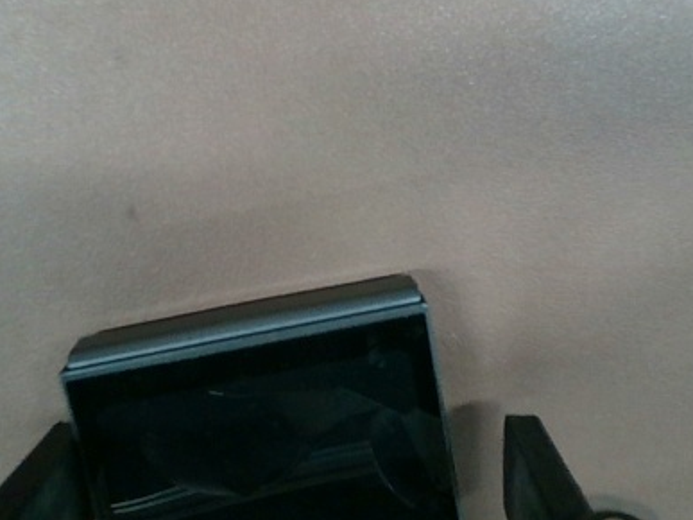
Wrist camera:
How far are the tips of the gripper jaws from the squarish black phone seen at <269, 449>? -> 3.0 centimeters
